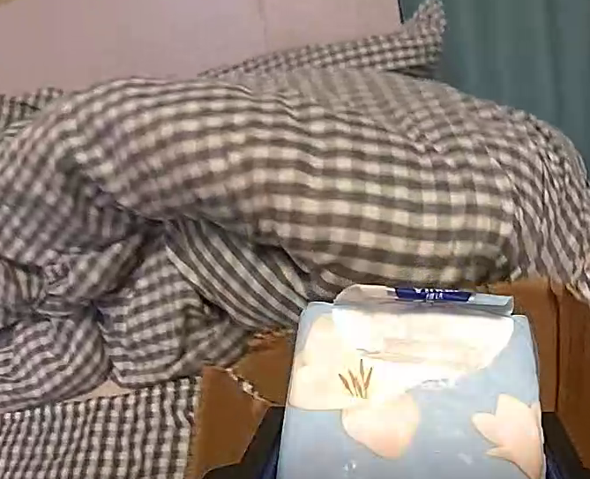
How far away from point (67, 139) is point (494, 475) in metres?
0.479

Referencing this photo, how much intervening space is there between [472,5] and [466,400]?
1457 millimetres

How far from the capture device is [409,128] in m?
0.425

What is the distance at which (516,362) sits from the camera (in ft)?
0.338

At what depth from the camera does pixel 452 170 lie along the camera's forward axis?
0.380 m

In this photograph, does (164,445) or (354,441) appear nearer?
(354,441)

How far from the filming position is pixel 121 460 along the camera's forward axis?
0.516 m

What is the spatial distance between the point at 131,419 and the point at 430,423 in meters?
0.540

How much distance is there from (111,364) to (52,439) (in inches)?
4.85

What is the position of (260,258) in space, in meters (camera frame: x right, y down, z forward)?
(-0.028, 0.015, 0.439)

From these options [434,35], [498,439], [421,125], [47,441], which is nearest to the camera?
[498,439]

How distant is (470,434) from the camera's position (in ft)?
0.310

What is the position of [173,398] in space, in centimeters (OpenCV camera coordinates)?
(-13.7, 16.7, 56.7)

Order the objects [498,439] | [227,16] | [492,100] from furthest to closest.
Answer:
[492,100], [227,16], [498,439]

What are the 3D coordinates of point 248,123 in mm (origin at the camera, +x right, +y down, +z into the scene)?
(-37, -86, 402)

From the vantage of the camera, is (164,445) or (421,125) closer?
(421,125)

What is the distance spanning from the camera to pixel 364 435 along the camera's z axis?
0.320 feet

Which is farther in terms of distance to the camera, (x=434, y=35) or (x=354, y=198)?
(x=434, y=35)

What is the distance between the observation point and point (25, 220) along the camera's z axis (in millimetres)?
550

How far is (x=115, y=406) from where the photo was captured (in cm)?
59.0

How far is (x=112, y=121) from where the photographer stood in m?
0.448

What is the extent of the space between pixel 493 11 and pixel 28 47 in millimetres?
1265

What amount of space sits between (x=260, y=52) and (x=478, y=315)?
1.323m
